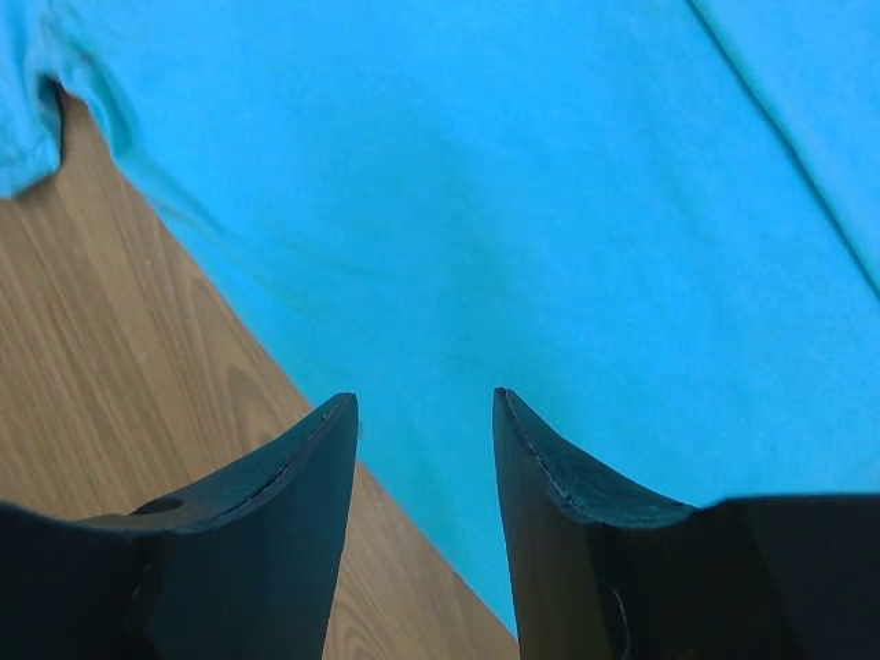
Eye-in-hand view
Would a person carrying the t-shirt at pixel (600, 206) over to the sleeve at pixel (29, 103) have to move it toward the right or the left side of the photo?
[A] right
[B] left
[B]
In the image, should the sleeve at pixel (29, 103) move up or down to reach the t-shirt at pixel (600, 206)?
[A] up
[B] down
[B]
